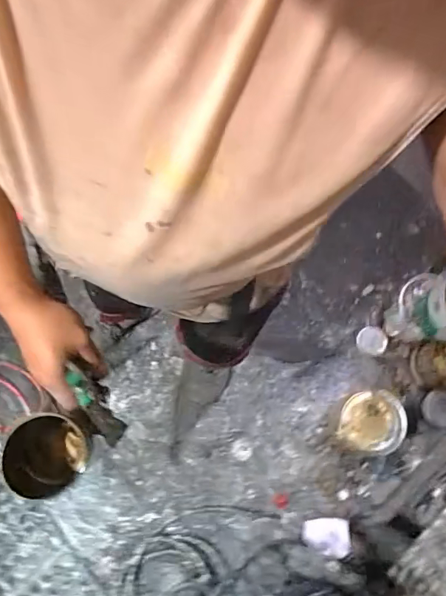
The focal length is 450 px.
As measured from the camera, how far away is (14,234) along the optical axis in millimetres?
459

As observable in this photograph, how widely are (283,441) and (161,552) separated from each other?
447mm

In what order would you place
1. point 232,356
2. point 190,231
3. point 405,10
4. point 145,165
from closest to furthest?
1. point 405,10
2. point 145,165
3. point 190,231
4. point 232,356

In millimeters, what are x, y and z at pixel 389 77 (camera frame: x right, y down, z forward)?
(78, -104, 210)

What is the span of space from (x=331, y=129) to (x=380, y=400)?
3.356 ft

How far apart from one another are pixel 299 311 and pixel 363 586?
745 mm

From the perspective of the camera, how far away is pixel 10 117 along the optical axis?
0.27 m

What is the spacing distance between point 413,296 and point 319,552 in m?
0.70

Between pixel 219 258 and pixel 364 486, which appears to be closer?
pixel 219 258

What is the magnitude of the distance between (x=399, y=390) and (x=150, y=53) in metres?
1.37

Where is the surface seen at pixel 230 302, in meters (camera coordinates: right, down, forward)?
(0.009, 0.006, 0.573)

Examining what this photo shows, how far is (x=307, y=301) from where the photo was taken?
1.44 m

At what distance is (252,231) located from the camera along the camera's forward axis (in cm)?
30.7

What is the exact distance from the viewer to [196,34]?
0.21 meters

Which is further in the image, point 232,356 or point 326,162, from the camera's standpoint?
point 232,356

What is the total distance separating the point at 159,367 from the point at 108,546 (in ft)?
1.64

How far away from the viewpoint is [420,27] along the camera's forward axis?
19.2 cm

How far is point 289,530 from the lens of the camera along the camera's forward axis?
1.24 m

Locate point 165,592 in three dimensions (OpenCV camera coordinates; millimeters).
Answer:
(-148, 762, 1156)

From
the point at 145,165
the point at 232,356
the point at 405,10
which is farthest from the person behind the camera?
the point at 232,356

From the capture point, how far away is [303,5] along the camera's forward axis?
190 millimetres

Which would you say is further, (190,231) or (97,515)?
(97,515)

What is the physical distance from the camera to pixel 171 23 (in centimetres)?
20.8
